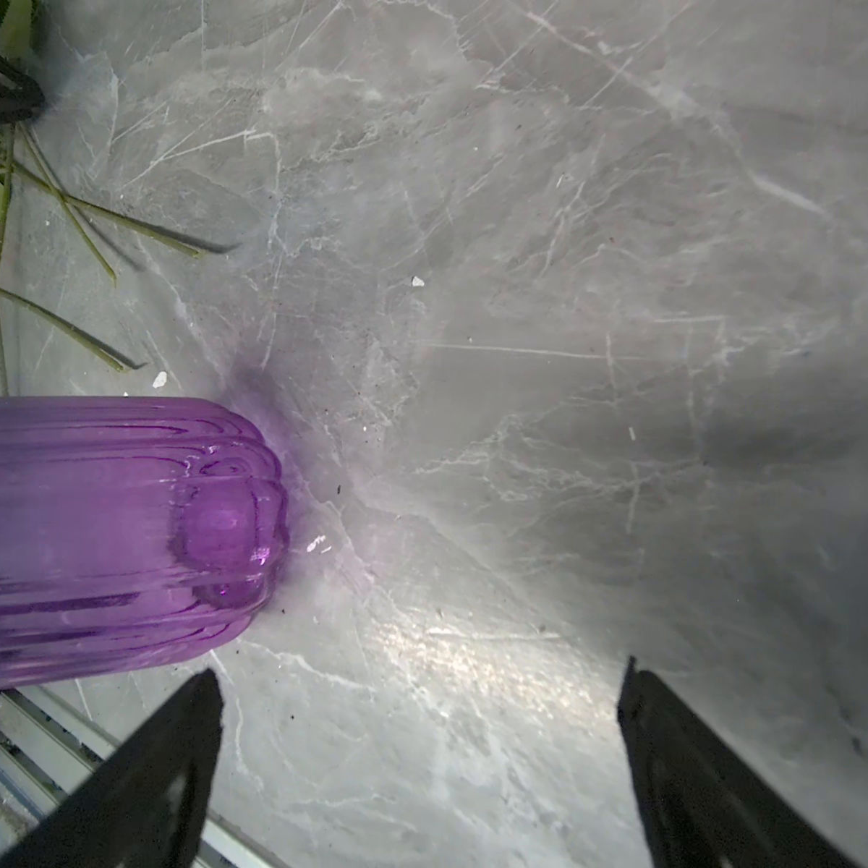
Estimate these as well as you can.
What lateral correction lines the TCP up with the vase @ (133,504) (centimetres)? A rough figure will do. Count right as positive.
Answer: -10
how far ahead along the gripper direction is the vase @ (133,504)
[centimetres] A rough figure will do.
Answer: 8
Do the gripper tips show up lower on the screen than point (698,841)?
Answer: no
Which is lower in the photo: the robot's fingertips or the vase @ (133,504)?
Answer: the robot's fingertips
